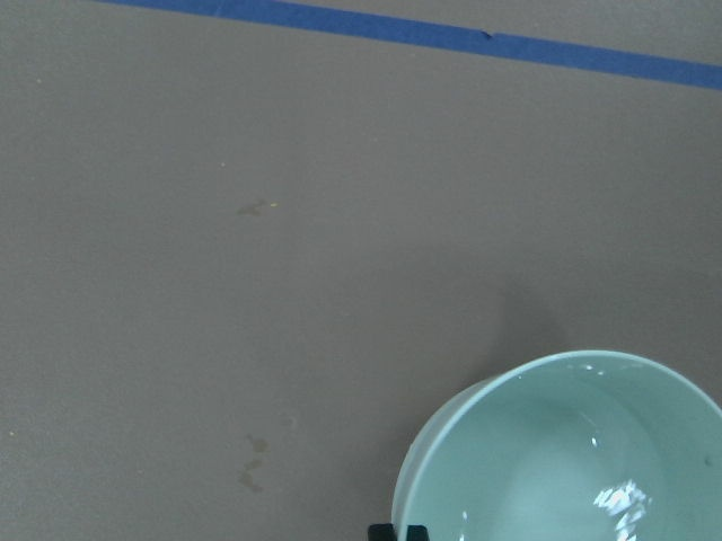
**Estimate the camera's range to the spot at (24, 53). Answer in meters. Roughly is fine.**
0.20 m

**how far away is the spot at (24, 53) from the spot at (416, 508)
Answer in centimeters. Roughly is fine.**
23 cm

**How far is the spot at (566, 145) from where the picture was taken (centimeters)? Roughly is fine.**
21 cm

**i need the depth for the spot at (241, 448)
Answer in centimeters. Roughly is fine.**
20 cm

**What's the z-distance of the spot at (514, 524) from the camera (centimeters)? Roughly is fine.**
20 cm

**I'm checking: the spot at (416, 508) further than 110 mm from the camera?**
yes

